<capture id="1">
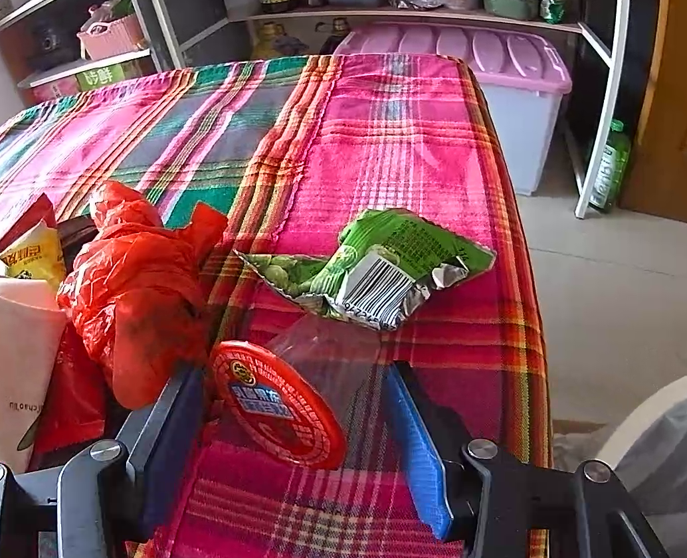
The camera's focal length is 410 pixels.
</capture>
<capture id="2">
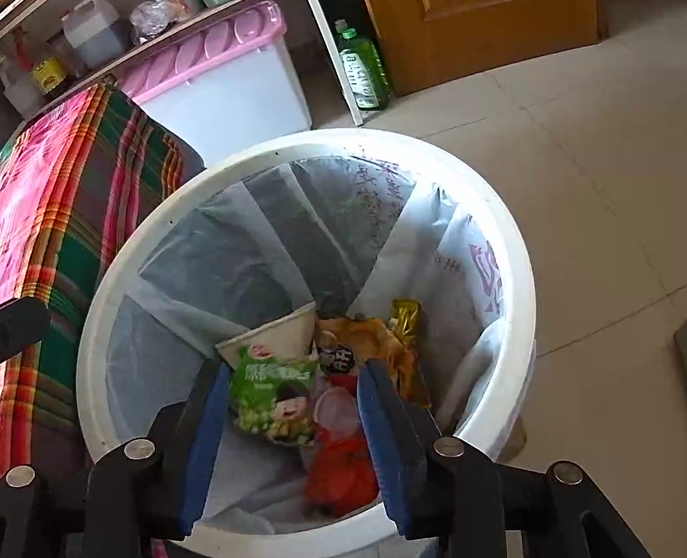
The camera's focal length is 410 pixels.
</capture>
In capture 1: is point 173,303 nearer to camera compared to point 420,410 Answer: No.
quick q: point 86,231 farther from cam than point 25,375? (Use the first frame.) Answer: Yes.
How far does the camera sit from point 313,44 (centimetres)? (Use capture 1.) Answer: Looks like 107.7 cm.
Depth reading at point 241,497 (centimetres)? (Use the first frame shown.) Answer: The camera is 11.3 cm from point 241,497.
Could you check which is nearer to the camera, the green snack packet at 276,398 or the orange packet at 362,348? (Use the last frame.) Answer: The green snack packet.
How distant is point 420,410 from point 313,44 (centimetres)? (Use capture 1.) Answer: roughly 122.6 cm
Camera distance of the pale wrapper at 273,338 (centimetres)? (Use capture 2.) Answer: Roughly 30.8 cm from the viewpoint.
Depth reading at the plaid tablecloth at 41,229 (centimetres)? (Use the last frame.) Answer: The plaid tablecloth at 41,229 sits about 22.5 cm away.
